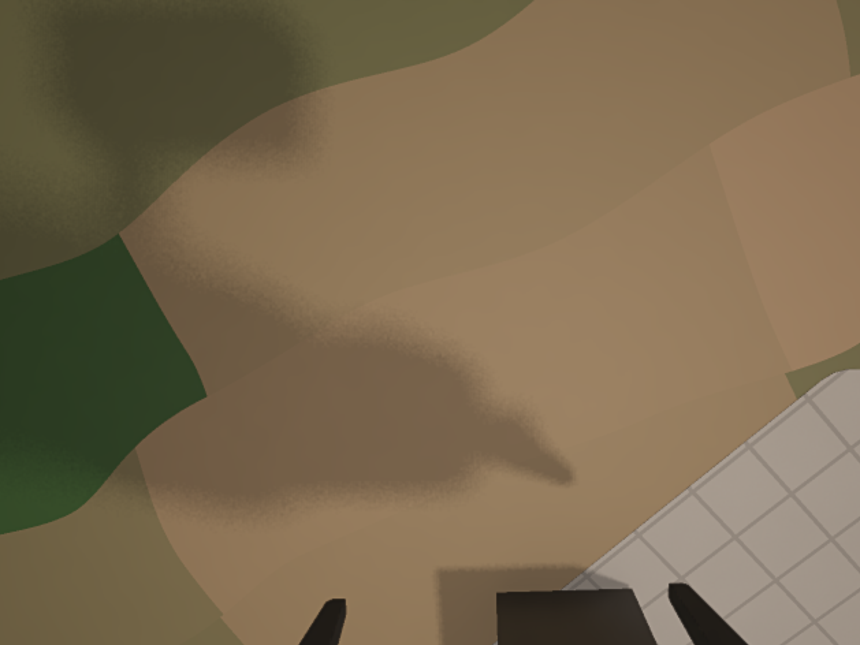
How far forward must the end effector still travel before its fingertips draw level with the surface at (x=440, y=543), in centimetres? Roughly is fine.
5 centimetres
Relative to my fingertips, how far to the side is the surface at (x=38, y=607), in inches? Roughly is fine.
6 inches to the left
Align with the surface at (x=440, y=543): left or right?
left
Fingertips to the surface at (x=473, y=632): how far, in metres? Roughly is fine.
0.07 metres
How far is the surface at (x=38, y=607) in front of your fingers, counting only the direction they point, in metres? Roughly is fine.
0.05 metres
